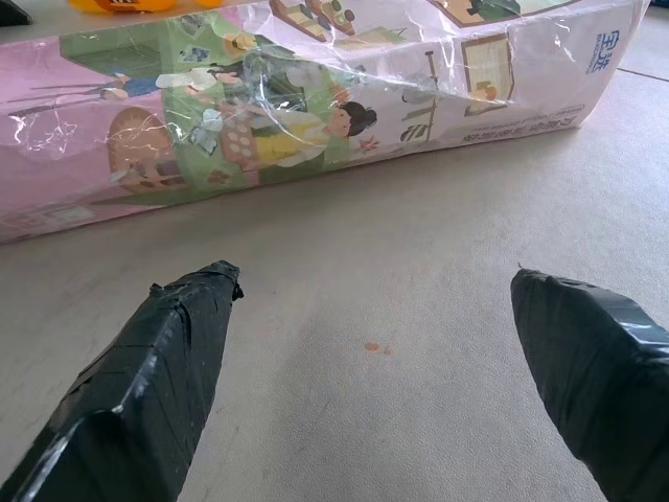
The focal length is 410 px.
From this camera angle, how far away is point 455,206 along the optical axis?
0.164 metres

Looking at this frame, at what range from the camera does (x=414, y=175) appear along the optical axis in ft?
0.585

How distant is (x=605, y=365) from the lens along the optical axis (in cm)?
6.6

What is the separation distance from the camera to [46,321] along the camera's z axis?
0.467 feet

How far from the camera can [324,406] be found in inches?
4.55

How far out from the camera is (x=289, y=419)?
0.114 m

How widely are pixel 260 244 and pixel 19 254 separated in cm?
9.9

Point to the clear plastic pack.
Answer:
[293, 94]

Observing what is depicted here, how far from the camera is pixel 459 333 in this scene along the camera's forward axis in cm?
12.7

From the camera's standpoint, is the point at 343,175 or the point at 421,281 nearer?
the point at 421,281

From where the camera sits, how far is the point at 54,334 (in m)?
0.138

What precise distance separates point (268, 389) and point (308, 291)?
0.036 meters

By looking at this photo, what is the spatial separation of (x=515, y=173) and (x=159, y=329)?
15.9cm

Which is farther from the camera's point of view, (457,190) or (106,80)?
(457,190)

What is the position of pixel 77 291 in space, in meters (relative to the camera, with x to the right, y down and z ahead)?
(-0.093, 0.014, 0.150)

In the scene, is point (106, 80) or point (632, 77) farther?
point (632, 77)

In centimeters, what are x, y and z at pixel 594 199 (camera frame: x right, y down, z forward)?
(10.4, -2.1, 16.0)

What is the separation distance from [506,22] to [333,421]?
0.505 ft
